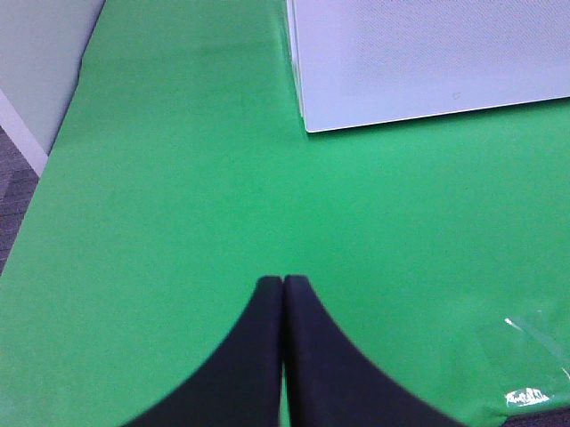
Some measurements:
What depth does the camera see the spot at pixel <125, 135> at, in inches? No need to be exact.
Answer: Estimated at 23in.
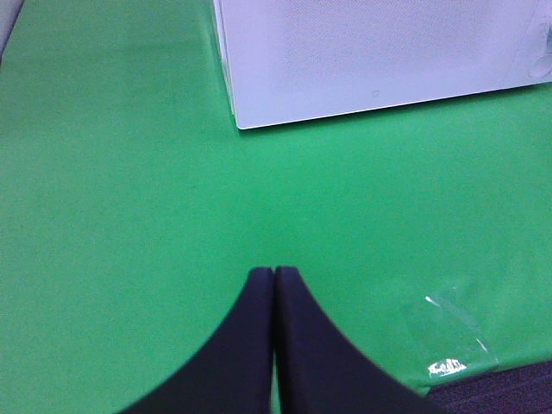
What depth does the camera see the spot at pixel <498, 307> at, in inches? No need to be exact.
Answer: Estimated at 15in.
